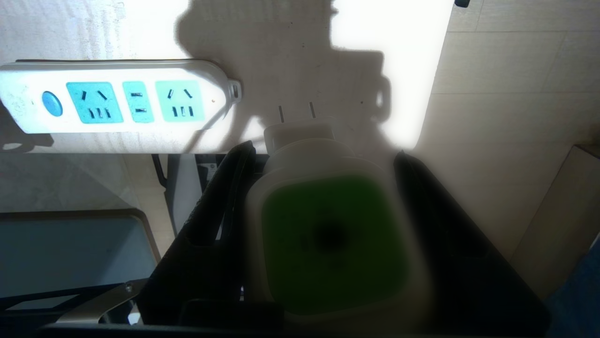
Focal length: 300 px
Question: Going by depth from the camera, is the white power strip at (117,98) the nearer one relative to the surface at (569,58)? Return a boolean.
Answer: True

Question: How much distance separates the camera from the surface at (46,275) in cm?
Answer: 101.6 cm, roughly.

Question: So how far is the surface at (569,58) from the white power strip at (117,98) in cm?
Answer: About 130.5 cm, straight-line.

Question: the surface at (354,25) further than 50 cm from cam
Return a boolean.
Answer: False

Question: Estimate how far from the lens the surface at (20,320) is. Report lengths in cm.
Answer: Around 36.8 cm.

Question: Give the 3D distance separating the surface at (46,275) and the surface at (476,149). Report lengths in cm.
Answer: Best guess: 161.8 cm.

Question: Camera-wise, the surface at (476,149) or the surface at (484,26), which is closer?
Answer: Pretty sure it's the surface at (484,26).

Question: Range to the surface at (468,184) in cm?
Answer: Approximately 125.7 cm.

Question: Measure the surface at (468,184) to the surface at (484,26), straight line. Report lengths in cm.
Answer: It comes to 61.9 cm.

